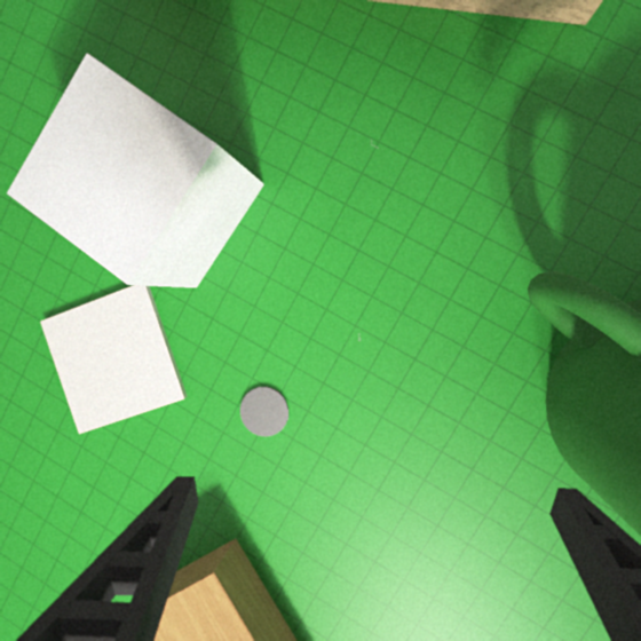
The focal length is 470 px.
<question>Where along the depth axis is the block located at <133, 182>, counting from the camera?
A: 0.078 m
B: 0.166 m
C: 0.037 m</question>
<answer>B: 0.166 m</answer>
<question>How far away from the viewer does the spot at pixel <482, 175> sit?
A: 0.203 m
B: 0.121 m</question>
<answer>A: 0.203 m</answer>
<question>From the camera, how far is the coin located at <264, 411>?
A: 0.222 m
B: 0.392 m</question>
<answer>A: 0.222 m</answer>
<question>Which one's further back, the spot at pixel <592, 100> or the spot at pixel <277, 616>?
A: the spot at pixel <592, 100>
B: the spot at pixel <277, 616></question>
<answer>B: the spot at pixel <277, 616></answer>
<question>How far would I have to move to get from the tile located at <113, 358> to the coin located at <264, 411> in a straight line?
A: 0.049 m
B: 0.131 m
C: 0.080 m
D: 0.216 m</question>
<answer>C: 0.080 m</answer>
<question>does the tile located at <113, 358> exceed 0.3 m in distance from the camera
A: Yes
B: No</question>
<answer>B: No</answer>
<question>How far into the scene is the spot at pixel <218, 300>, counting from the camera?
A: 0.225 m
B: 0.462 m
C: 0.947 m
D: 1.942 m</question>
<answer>A: 0.225 m</answer>
